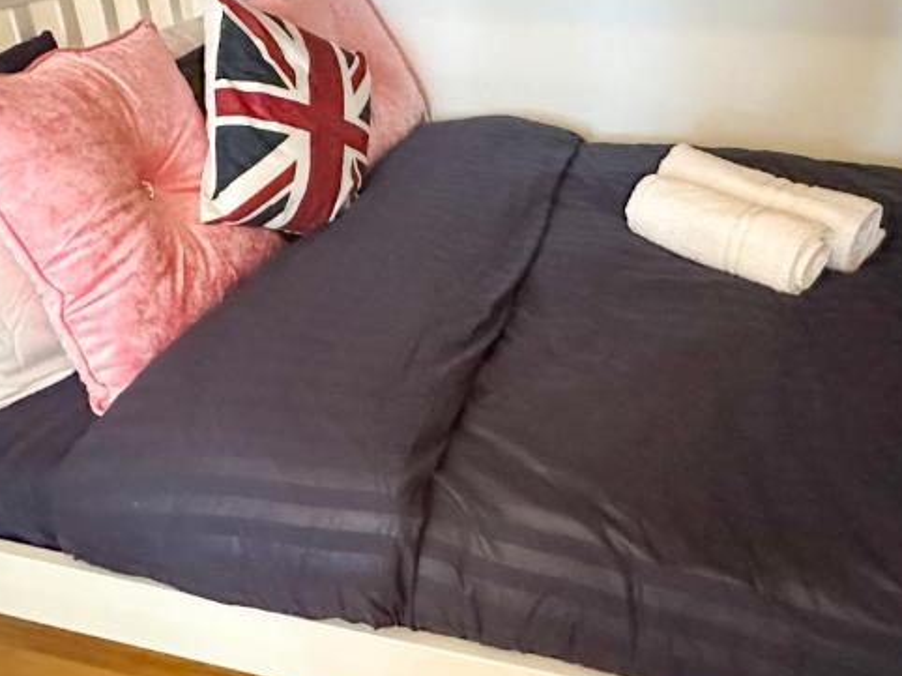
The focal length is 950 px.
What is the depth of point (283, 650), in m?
1.255
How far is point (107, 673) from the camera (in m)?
1.585
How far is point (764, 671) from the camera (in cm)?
108.5
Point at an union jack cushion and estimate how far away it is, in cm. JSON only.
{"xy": [279, 120], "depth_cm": 162.6}
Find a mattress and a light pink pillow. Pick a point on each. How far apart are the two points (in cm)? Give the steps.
Mattress: pixel (695, 463), depth ≈ 123.2 cm
Light pink pillow: pixel (94, 195), depth ≈ 132.9 cm
Offset across the image ≈ 89.7 cm
Depth offset = 132.9 − 123.2 = 9.7 cm
Distance = √(offset across the image² + depth offset²) = √(89.7² + 9.7²) = 90.2 cm
